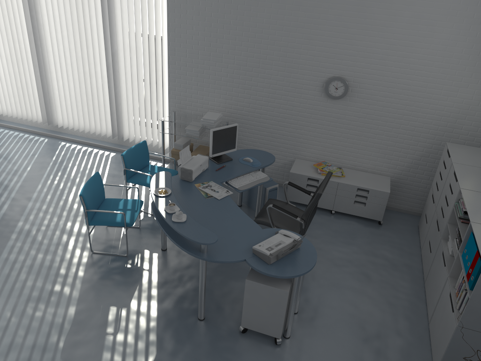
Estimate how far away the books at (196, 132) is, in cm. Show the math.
Edges: (185, 133), (204, 130)
Real size ≈ 26.1 cm
Size in pixels = √((204 − 185)² + (133 − 130)²) = 19 px
Focal length ≈ 420 px
Distance from the camera = focal length × real size / size in pixels = 420 × 26.1 / 19 = 576.9 cm
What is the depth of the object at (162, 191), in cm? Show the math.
Edges: (154, 192), (171, 192)
Real size ≈ 15.6 cm
Size in pixels = 171 − 154 = 17 px
Distance from the camera = focal length × real size / size in pixels = 420 × 15.6 / 17 = 385.4 cm
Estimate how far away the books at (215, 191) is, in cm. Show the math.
Edges: (198, 188), (232, 192)
Real size ≈ 34.4 cm
Size in pixels = √((232 − 198)² + (192 − 188)²) = 34 px
Distance from the camera = focal length × real size / size in pixels = 420 × 34.4 / 34 = 424.9 cm
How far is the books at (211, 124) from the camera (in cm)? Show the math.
Edges: (200, 120), (221, 120)
Real size ≈ 27.9 cm
Size in pixels = 221 − 200 = 21 px
Distance from the camera = focal length × real size / size in pixels = 420 × 27.9 / 21 = 558.0 cm
